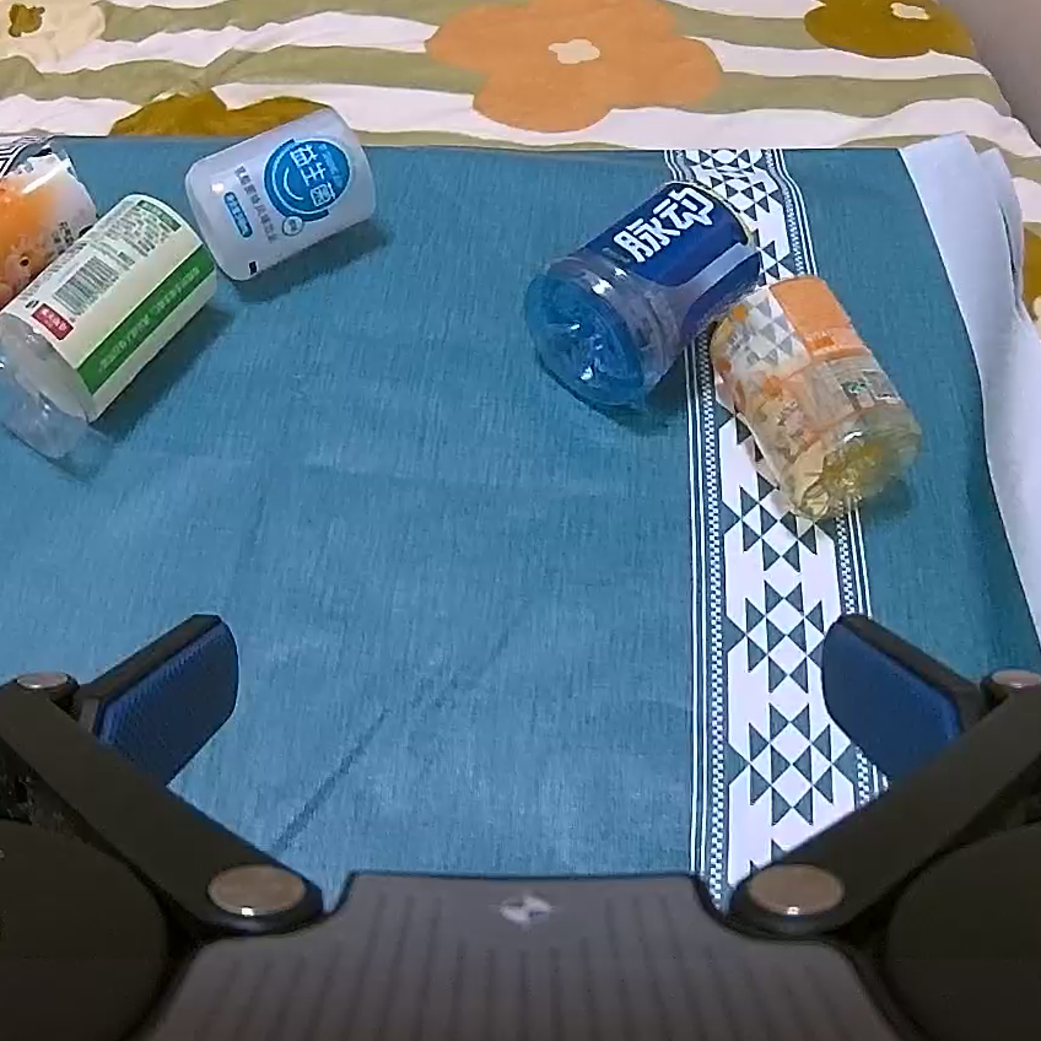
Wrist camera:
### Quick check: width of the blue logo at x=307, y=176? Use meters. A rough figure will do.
0.04

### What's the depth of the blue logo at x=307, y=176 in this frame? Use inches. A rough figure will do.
15

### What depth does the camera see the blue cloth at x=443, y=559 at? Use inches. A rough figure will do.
13

